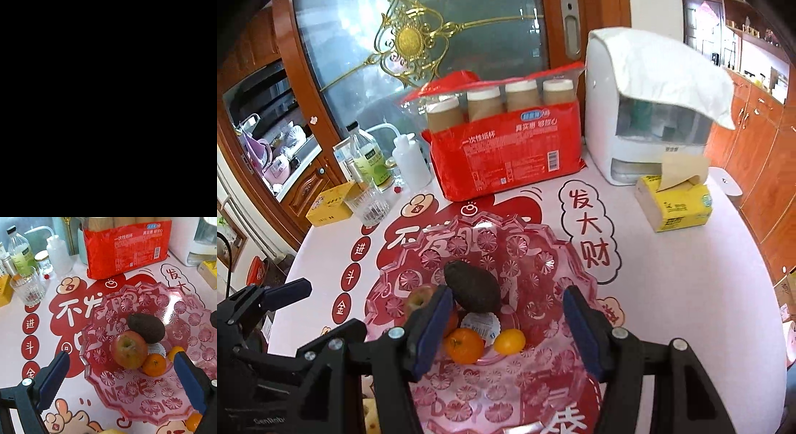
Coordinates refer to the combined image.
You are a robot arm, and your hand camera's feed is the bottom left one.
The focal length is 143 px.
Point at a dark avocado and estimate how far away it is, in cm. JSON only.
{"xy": [146, 327], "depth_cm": 26.2}
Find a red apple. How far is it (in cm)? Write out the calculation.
Pixel: (129, 352)
Edge pixels: (120, 366), (138, 334)
Apparent size = sqrt((138 - 120)^2 + (366 - 334)^2) = 37 px
Real size: about 6.2 cm
Distance from the camera = focal length * real size / apparent size = 143 * 6.2 / 37 = 24.0 cm
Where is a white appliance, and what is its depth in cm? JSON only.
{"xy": [204, 227], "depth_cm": 31.6}
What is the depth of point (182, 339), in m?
0.297
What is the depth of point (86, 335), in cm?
23.5
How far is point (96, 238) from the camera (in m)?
0.296
